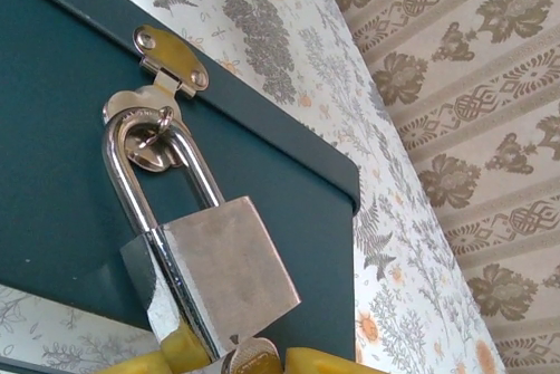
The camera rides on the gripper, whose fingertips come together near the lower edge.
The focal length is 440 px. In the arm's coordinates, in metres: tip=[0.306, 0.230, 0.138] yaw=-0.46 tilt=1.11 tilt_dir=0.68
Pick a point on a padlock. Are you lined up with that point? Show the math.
Padlock: at (223, 265)
Going straight down, the gripper lands at: (231, 370)
Offset right in the image ≈ -0.015 m
Offset up in the image ≈ 0.015 m
Image right, in the arm's axes = (cos(yaw), sin(yaw)) = (cos(-0.46), sin(-0.46)) = (0.896, -0.444)
Image up, in the arm's axes = (-sin(yaw), cos(yaw)) = (0.444, 0.896)
Move = offset right × image right + offset up × image up = -0.015 × (0.896, -0.444) + 0.015 × (0.444, 0.896) = (-0.007, 0.020) m
Goal = tip + move = (0.306, 0.230) + (-0.007, 0.020) = (0.299, 0.250) m
Distance to move = √((-0.007)² + 0.020²) = 0.021 m
Lined up (within 0.02 m)? 0.021 ≥ 0.02, so no
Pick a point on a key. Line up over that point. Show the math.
Key: at (256, 365)
Going straight down, the gripper lands at: (231, 370)
Offset right in the image ≈ -0.002 m
Offset up in the image ≈ -0.001 m
Image right, in the arm's axes = (cos(yaw), sin(yaw)) = (cos(-0.46), sin(-0.46)) = (0.896, -0.444)
Image up, in the arm's axes = (-sin(yaw), cos(yaw)) = (0.444, 0.896)
Move = offset right × image right + offset up × image up = -0.002 × (0.896, -0.444) + (-0.001) × (0.444, 0.896) = (-0.002, 0.000) m
Goal = tip + move = (0.306, 0.230) + (-0.002, 0.000) = (0.304, 0.230) m
Distance to move = √((-0.002)² + 0.000²) = 0.002 m
Already lined up (within 0.02 m)? 0.002 < 0.02, so yes
